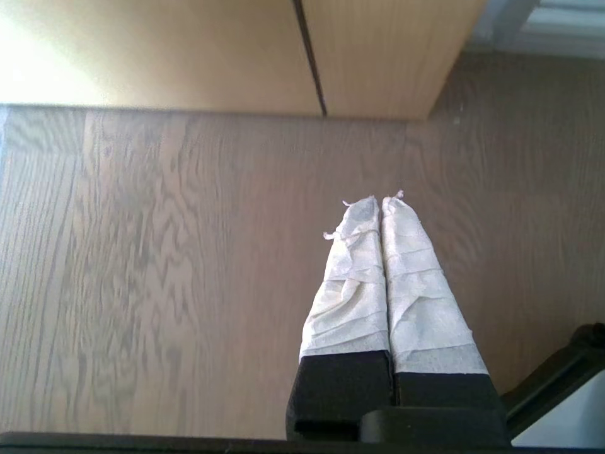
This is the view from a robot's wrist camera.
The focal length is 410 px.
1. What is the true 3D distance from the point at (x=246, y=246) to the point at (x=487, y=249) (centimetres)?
Looks like 36.7 cm.
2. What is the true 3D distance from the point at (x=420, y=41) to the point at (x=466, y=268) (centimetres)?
Looks like 34.3 cm.
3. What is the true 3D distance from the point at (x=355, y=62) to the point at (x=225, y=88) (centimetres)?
Looks like 19.2 cm.
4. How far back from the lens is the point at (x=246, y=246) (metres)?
Depth: 0.642 m.
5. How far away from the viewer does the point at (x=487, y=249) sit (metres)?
The point at (x=487, y=249) sits about 0.596 m away.
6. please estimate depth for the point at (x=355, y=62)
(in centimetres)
That's 45.5 cm.
